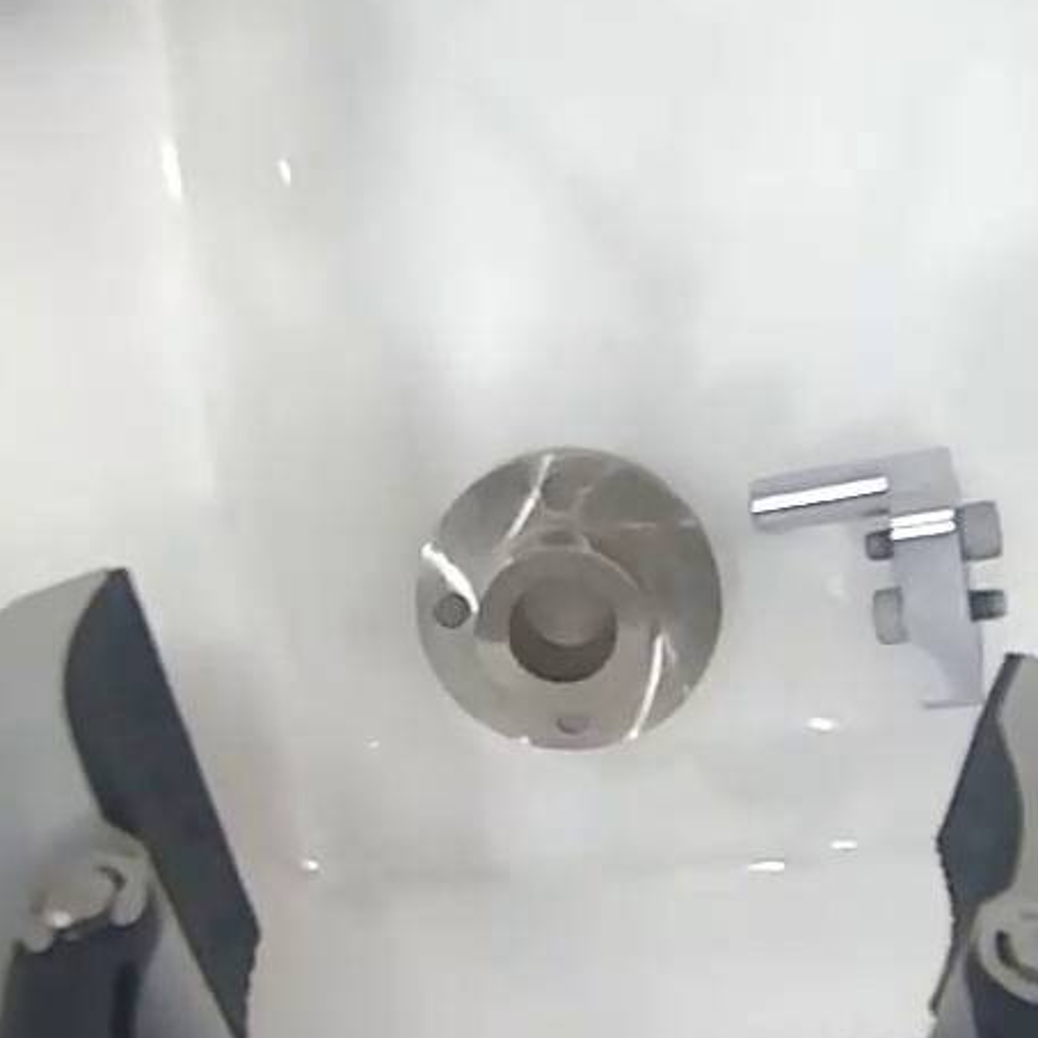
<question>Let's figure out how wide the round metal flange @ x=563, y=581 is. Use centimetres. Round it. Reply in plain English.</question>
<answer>For the round metal flange @ x=563, y=581, the width is 5 centimetres.</answer>
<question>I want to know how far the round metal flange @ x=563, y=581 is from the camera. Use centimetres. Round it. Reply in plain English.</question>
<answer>The camera is separated from the round metal flange @ x=563, y=581 by 19 centimetres.</answer>
